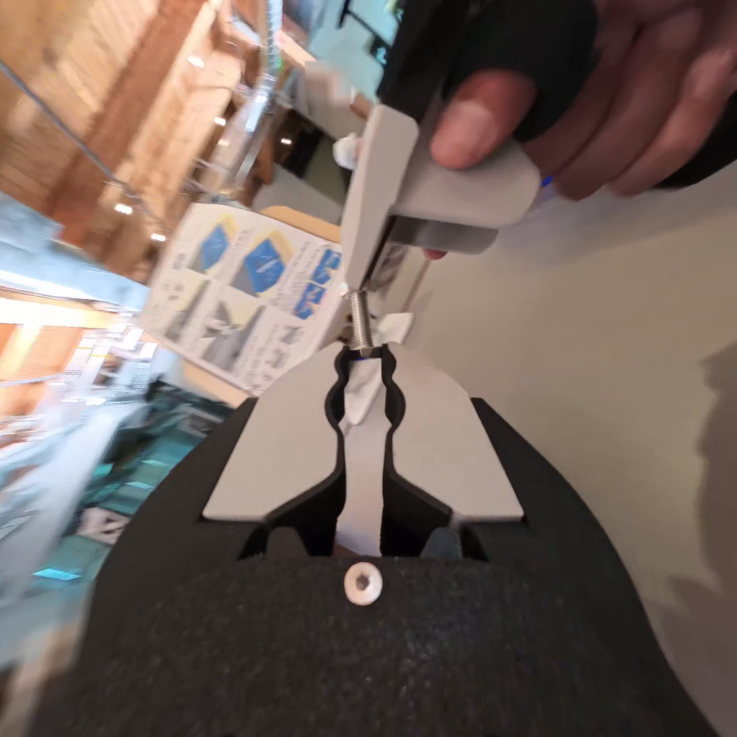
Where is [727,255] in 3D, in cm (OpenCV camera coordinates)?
(19.4, -6.1, 16.7)

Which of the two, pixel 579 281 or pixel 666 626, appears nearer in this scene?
pixel 666 626

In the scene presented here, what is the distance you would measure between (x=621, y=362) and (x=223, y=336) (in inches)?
20.47

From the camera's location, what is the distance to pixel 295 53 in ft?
15.400

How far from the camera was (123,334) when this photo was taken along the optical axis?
14.301 feet

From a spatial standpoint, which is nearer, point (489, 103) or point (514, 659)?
point (514, 659)

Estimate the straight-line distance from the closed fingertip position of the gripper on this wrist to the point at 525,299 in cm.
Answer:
22.6

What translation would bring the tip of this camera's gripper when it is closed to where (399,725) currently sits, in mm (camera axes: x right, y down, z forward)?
(5, 52, -107)

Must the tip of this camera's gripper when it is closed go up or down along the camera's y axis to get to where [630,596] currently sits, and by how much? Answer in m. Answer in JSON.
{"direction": "down", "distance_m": 0.047}

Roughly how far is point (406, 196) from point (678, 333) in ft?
0.586

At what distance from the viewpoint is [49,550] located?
14.703ft

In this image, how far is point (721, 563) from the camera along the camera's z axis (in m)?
0.123

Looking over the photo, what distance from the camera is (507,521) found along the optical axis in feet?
0.204

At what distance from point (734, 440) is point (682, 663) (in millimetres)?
92

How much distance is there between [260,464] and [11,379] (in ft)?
16.434

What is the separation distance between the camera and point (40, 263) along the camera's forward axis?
7.391 feet

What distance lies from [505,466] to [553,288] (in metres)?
0.256

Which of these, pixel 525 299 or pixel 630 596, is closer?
pixel 630 596

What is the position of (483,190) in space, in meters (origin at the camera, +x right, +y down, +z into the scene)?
(0.037, -0.057, 0.099)

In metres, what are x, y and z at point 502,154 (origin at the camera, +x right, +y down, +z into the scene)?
(0.042, -0.067, 0.097)

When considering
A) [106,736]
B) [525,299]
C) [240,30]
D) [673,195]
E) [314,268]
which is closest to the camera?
[106,736]

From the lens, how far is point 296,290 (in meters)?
0.507

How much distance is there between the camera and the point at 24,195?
2.860 m

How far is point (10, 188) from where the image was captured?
8.896 ft

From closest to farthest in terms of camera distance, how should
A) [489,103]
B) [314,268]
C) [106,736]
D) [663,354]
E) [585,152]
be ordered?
1. [106,736]
2. [489,103]
3. [585,152]
4. [663,354]
5. [314,268]

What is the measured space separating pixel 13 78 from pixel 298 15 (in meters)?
4.466

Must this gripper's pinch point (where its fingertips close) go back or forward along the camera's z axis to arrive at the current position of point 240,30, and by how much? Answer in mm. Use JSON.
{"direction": "forward", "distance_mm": 4252}
